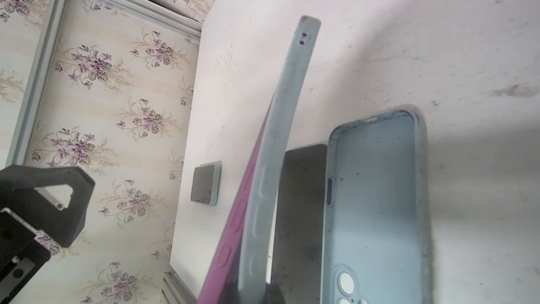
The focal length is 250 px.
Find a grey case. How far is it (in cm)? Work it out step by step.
Position in the image: (376, 221)
Edges: (323, 244), (429, 241)
Size in the image = sqrt((429 - 323)^2 + (244 - 241)^2) = 106 px
Real size ≈ 7.8 cm
Distance from the camera = focal length * real size / size in the image = 250 * 7.8 / 106 = 18.4 cm
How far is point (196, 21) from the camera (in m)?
0.843
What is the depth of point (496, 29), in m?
0.135
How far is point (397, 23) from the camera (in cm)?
19.0
